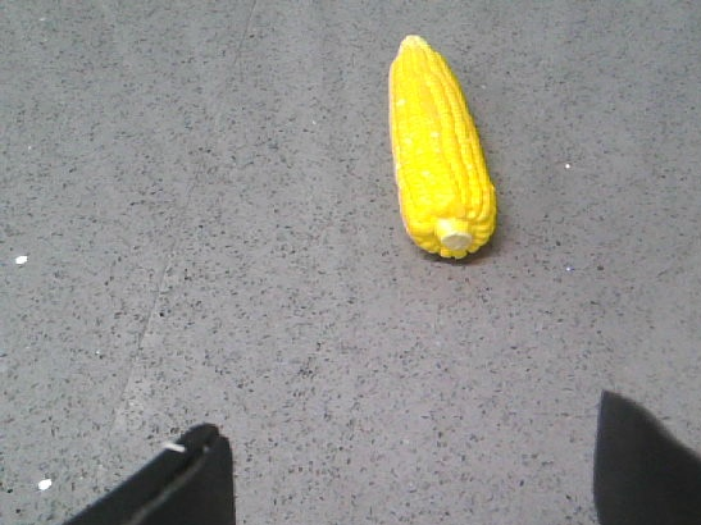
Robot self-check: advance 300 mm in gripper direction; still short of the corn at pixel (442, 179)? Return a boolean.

false

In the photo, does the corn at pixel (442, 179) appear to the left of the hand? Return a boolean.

false

